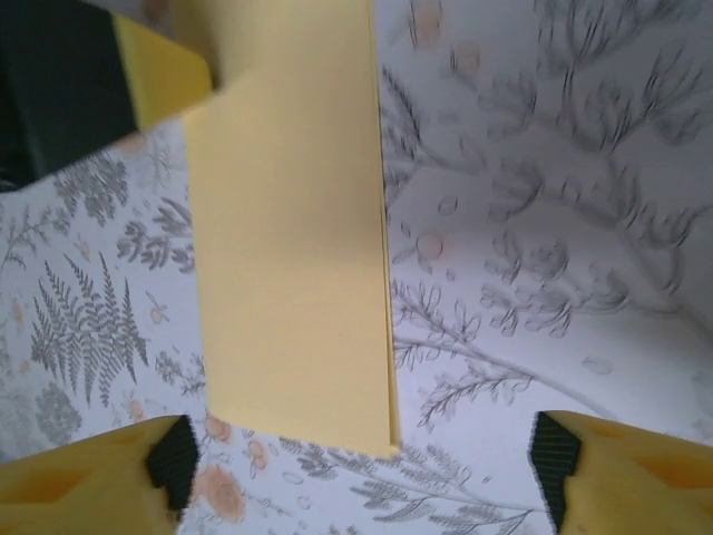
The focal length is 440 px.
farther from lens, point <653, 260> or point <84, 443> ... Point <653, 260>.
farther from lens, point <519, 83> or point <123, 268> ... Point <123, 268>.
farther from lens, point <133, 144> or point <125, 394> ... Point <125, 394>.
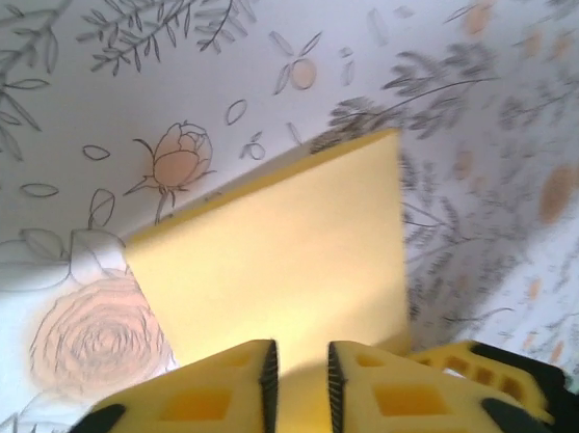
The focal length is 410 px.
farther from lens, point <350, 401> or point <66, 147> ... Point <66, 147>.
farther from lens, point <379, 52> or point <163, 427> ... Point <379, 52>.
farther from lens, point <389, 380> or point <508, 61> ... Point <508, 61>.
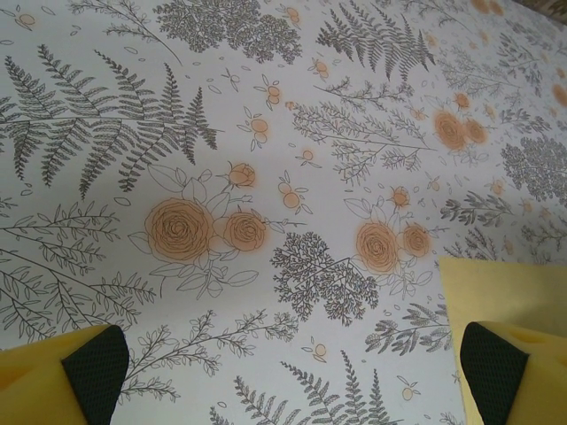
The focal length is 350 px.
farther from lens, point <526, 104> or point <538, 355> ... Point <526, 104>.
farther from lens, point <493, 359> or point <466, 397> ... Point <466, 397>.
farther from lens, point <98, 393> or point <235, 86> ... Point <235, 86>.
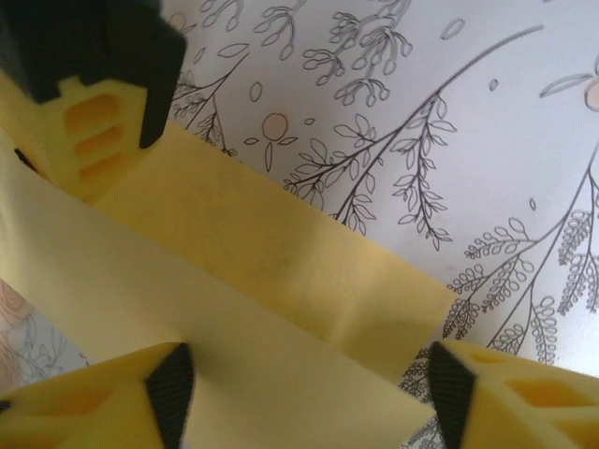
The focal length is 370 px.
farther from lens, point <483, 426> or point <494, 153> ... Point <494, 153>.
